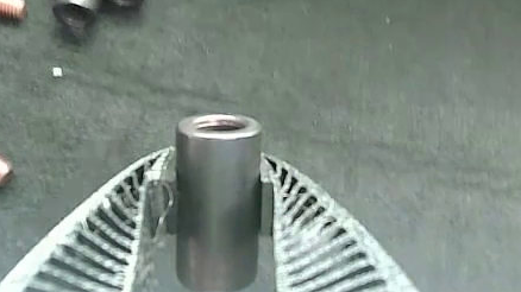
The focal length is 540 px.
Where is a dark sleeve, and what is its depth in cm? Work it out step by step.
Pixel: (218, 214)
Edge pixels: (216, 291), (220, 114)
Apparent size = sqrt((220 - 216)^2 + (291 - 114)^2) = 177 px
Real size ≈ 3.9 cm
Distance = focal length * real size / apparent size = 540 * 3.9 / 177 = 11.9 cm
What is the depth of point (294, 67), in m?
0.250
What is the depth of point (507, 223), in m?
0.224
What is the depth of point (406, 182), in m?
0.227
